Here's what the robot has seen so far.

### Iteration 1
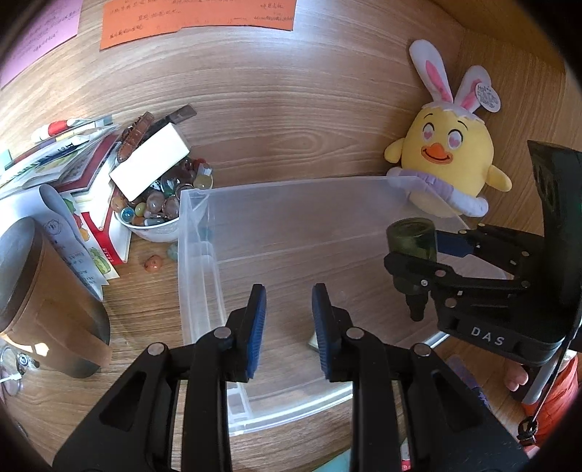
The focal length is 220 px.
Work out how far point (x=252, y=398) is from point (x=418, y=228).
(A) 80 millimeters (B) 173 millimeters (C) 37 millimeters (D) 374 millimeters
B

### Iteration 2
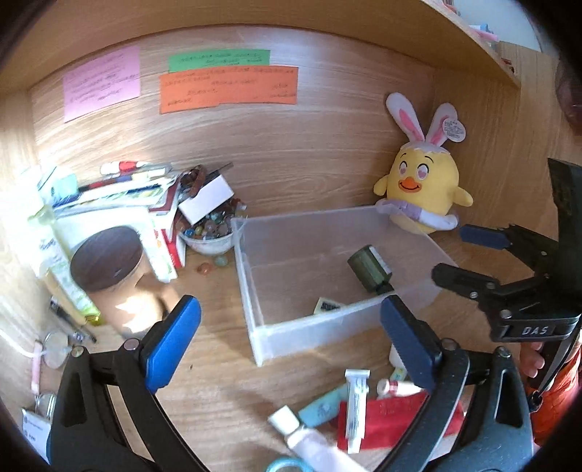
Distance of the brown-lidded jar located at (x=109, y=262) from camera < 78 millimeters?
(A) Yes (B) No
B
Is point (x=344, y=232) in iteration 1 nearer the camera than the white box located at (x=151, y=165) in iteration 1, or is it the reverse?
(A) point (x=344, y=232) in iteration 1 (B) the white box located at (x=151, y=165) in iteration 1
B
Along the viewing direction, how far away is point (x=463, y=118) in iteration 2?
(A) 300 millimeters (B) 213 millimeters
A
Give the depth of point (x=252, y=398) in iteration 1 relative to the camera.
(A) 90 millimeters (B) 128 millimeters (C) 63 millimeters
B
